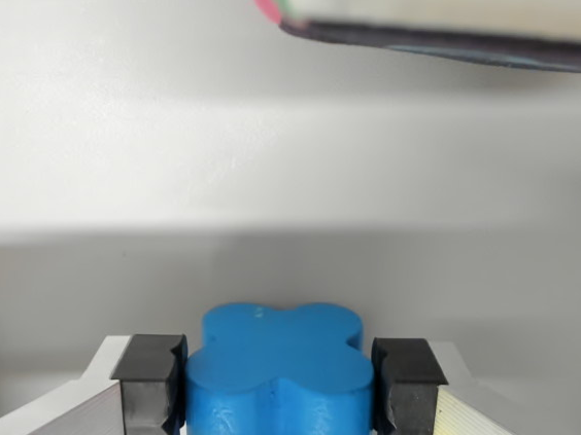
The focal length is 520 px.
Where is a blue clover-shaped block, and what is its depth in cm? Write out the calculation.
Location: (279, 379)
Edge pixels: (188, 382), (372, 382)
Span in the image = 372 - 188 = 184 px
Real span ≈ 3.4 cm
Depth = focal length · real span / span in the image = 520 · 3.4 / 184 = 9.6 cm
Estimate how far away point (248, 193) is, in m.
0.12
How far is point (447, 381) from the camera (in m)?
0.10
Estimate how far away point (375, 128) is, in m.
0.12
